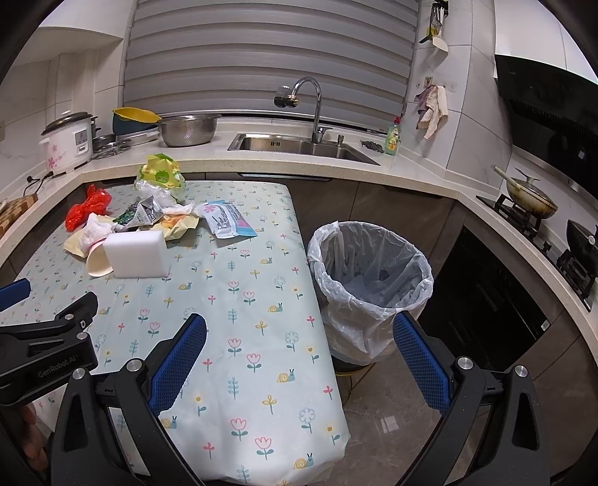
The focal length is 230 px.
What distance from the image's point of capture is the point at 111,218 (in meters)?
0.39

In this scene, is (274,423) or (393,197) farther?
(393,197)

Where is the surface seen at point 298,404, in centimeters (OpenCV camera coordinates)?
(-0.2, 15.4, 19.7)

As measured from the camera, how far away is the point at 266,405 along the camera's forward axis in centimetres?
19.3

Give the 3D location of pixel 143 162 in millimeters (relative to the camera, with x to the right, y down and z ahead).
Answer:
(-505, -287, 579)

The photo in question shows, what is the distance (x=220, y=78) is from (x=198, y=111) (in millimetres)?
213

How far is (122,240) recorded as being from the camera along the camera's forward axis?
0.26 metres

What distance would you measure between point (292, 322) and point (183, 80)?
4.236ft

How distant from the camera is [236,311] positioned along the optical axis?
0.934 feet

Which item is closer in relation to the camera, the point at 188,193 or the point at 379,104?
the point at 188,193

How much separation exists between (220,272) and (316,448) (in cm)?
27.2

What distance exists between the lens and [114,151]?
2.236 ft

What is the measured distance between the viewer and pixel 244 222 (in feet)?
1.40

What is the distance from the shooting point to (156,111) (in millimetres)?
919

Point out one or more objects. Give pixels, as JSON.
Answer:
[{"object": "stove", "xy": [538, 224]}]

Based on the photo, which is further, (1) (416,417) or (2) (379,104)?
(2) (379,104)

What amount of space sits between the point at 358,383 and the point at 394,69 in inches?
66.91

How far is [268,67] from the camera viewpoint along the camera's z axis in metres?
0.91
